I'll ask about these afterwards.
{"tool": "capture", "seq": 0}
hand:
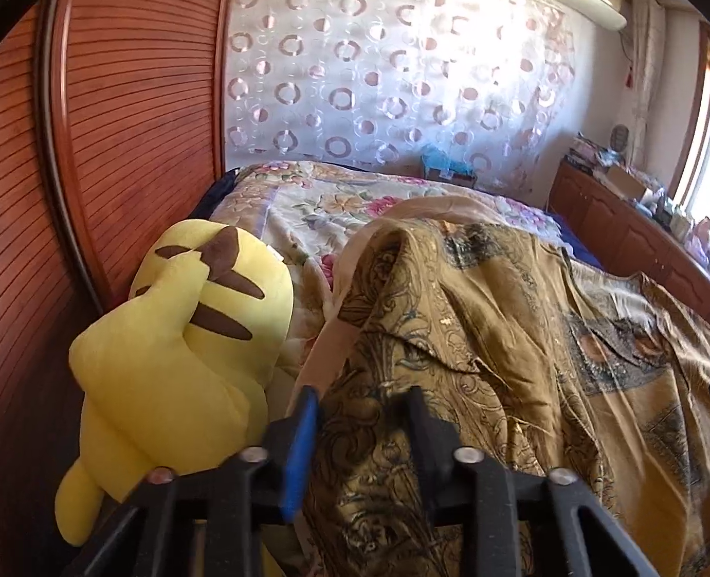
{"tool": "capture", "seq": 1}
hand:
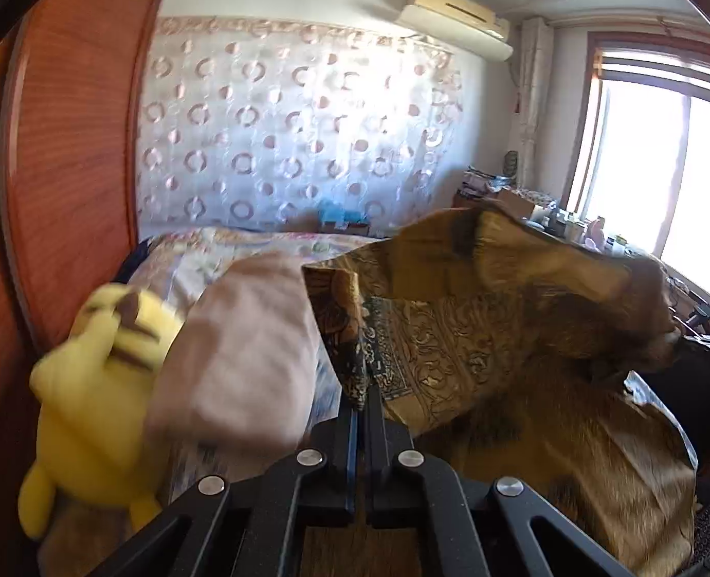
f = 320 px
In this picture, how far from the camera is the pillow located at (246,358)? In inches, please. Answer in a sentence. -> It's 10.2 inches away.
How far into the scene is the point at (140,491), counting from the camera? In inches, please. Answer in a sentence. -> The point at (140,491) sits about 10.9 inches away.
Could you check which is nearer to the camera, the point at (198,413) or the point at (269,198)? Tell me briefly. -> The point at (198,413).
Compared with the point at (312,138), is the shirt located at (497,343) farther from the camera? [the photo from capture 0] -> No.
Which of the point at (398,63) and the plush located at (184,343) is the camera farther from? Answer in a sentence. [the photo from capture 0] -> The more distant is the point at (398,63).
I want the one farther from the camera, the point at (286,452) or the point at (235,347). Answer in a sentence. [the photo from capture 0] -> That's the point at (235,347).
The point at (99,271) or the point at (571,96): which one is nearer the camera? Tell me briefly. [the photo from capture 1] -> The point at (99,271), by the look of it.
